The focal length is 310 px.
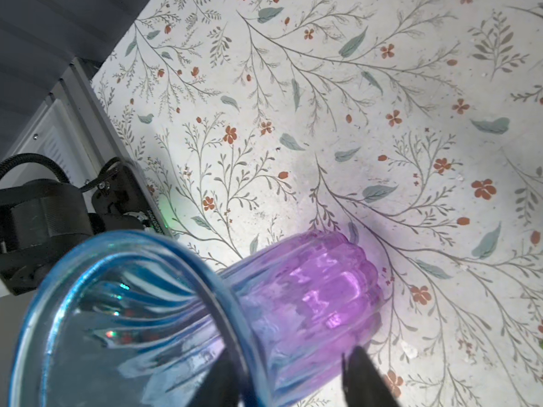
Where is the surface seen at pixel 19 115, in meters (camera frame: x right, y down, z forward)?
(-0.405, -0.135, 0.528)

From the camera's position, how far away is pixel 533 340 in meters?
0.216

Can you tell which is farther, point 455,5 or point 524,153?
point 455,5

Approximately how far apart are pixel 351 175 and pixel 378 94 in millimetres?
76

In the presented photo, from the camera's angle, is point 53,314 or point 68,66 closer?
point 53,314

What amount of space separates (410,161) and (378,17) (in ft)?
0.454

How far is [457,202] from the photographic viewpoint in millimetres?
244

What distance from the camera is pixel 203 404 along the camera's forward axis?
0.240 feet

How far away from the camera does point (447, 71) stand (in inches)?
9.99

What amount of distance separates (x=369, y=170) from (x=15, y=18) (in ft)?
1.636

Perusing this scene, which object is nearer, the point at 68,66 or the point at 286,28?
the point at 286,28

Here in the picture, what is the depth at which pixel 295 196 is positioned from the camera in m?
0.311

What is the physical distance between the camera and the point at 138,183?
0.413 metres

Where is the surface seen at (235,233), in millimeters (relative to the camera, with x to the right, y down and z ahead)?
(-38, 29, 340)

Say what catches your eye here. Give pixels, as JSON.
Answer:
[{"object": "blue-and-purple glass vase", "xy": [313, 296]}]

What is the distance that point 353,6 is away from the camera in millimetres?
297

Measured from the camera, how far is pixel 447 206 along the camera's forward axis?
24.7cm

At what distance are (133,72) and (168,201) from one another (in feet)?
0.612
